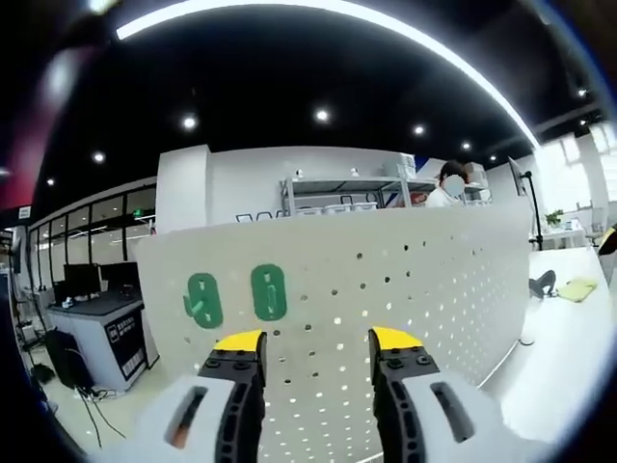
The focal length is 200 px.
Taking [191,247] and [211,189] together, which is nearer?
[191,247]

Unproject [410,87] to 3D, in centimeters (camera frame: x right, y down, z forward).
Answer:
(129.6, -199.8, 196.7)

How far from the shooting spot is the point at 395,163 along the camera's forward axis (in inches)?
102.44

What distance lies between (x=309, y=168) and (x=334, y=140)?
709 millimetres

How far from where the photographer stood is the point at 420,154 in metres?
3.562

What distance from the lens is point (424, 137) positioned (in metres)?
3.068

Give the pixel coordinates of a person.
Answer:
[444,188]

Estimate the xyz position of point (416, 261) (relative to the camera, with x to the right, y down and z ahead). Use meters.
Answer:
(0.103, 0.026, 0.184)

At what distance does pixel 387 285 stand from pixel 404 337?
0.096 m

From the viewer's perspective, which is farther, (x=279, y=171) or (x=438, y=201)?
(x=279, y=171)

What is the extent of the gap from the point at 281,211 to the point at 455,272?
99.29 inches

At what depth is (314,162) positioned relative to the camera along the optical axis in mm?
2818

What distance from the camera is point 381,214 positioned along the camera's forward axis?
177 millimetres

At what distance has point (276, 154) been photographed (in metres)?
2.683

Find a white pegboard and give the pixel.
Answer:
(405, 289)

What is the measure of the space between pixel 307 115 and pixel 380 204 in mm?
1693

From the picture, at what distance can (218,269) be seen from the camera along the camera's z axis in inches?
5.55

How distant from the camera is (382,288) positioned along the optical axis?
0.566 ft

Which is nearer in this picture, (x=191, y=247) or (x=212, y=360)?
(x=212, y=360)
